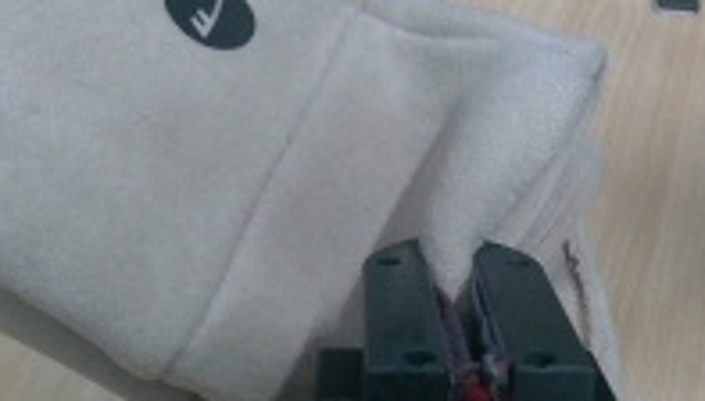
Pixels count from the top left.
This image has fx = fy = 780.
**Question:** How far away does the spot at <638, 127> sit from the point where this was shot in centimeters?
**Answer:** 34.6 centimeters.

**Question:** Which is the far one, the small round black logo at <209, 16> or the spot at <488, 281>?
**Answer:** The small round black logo at <209, 16>.

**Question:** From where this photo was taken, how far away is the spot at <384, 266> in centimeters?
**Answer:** 11.4 centimeters.

